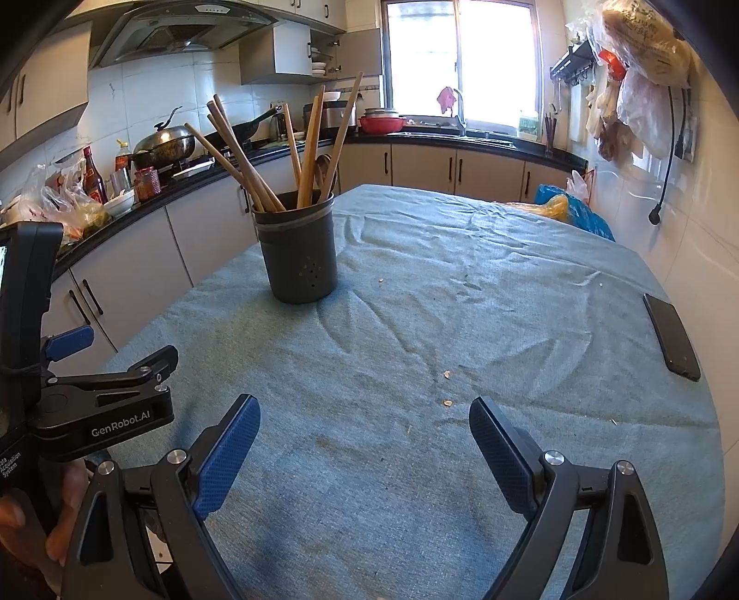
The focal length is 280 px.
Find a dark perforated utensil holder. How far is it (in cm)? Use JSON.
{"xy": [296, 240], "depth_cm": 24.4}
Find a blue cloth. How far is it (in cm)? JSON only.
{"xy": [365, 490], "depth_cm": 14.6}
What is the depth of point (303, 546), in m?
0.116
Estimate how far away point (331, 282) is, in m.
0.295
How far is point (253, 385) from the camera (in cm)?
20.9
